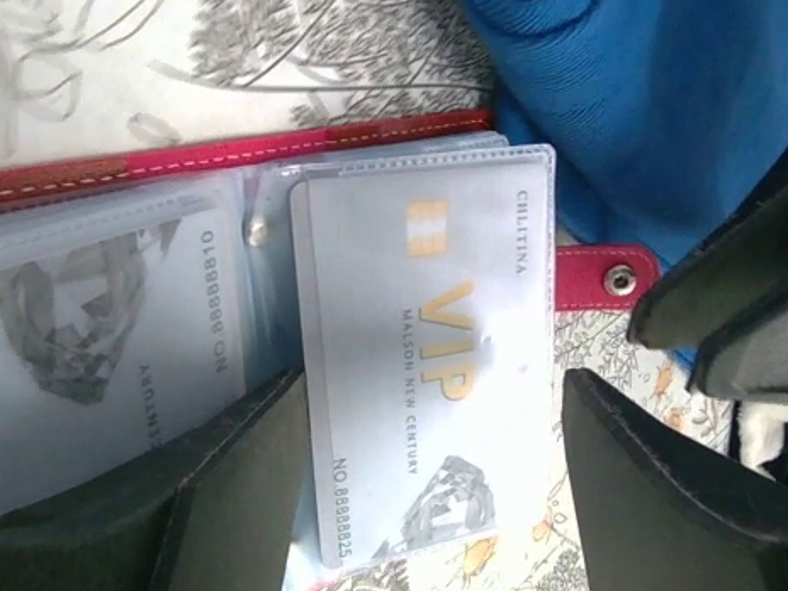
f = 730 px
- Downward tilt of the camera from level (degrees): 41
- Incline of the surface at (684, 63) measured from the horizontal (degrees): 1
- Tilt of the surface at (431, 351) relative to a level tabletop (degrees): 20
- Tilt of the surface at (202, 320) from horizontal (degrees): 8
